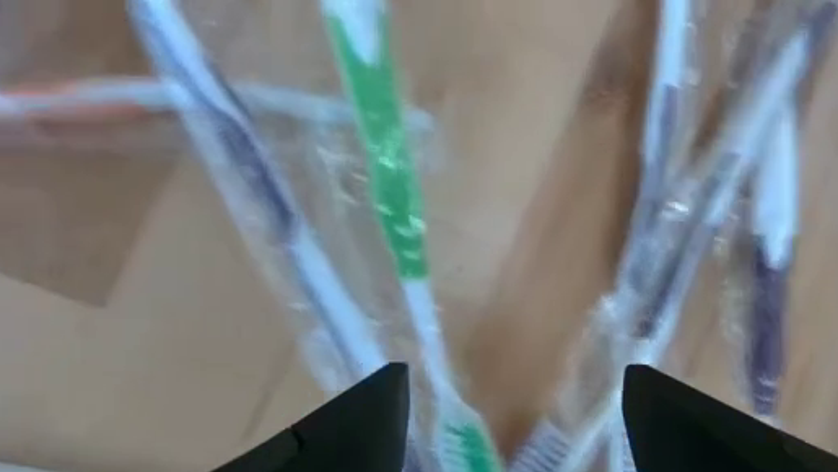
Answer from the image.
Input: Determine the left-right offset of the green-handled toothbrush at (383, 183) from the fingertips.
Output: Left by 1.3in
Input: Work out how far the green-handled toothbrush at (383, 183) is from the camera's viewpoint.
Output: 5.4in
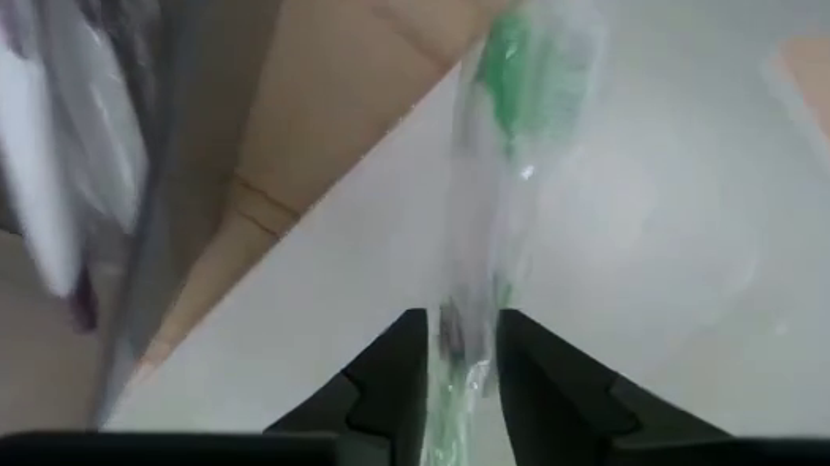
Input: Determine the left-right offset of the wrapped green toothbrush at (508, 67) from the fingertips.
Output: Right by 0.6in
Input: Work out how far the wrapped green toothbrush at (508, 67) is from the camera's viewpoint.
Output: 5.8in
